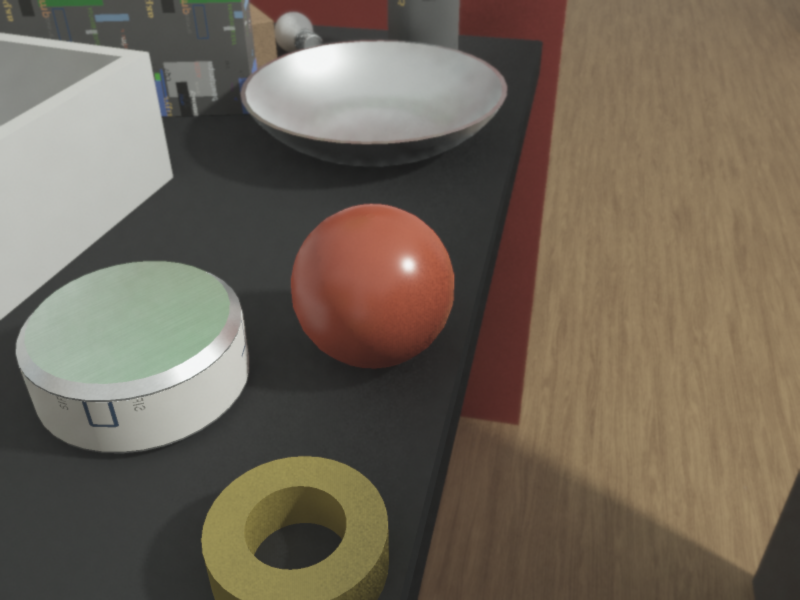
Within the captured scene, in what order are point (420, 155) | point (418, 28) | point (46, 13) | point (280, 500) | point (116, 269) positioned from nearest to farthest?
point (280, 500)
point (116, 269)
point (420, 155)
point (46, 13)
point (418, 28)

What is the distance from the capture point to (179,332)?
0.308 metres

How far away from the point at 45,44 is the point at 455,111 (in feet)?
0.807

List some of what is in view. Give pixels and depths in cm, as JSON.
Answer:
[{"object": "bulb", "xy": [295, 33], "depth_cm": 62.0}, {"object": "bowl", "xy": [374, 100], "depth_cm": 55.6}]

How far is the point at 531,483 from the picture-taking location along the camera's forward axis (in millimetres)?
1137

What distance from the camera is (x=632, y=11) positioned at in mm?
2814

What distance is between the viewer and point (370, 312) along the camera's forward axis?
0.989 ft

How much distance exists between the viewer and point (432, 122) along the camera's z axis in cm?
53.0

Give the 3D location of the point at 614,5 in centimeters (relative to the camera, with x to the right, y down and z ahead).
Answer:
(75.7, -104.0, 287.0)

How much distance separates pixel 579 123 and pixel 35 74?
5.867ft

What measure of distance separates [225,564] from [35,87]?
1.104 feet

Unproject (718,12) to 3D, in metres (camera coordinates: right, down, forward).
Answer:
(1.096, -0.990, 2.799)

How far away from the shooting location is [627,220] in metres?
1.702

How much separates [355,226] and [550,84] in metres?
0.663

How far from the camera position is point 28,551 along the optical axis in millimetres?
271

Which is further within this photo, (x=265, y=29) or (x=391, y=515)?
(x=265, y=29)

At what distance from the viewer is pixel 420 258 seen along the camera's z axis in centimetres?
30.8

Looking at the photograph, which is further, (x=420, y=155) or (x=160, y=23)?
(x=160, y=23)
